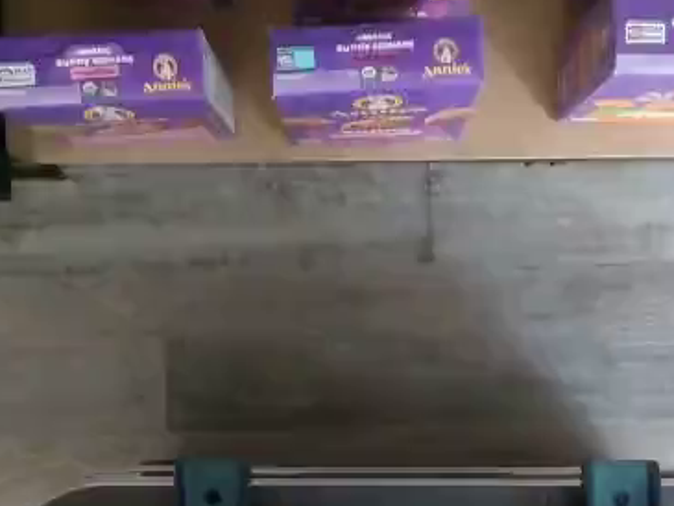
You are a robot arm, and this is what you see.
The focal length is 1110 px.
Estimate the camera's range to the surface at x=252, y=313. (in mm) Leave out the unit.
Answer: 1029
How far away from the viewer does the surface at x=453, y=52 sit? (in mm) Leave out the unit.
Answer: 740
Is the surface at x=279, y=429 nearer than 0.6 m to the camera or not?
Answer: Nope.
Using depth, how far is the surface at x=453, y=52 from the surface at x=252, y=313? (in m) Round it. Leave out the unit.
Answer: 0.38
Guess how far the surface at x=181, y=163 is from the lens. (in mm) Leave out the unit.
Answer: 1036
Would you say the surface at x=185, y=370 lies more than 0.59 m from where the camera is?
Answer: Yep.
